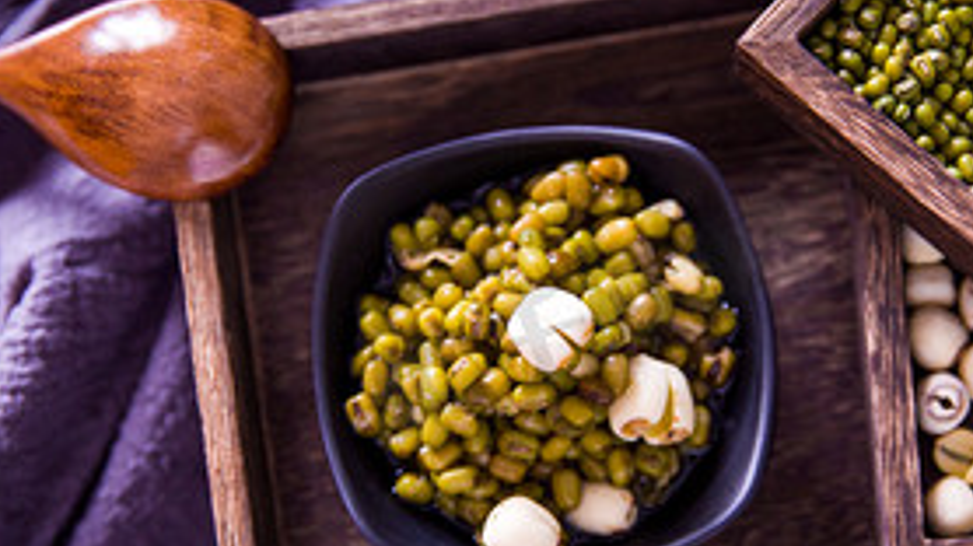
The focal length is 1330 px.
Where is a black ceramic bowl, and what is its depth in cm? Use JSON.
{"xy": [463, 180], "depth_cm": 27.3}
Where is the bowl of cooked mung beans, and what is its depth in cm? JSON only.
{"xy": [540, 355], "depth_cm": 23.8}
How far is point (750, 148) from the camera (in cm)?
28.8
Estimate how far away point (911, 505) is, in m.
0.254
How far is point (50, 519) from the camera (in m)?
0.312
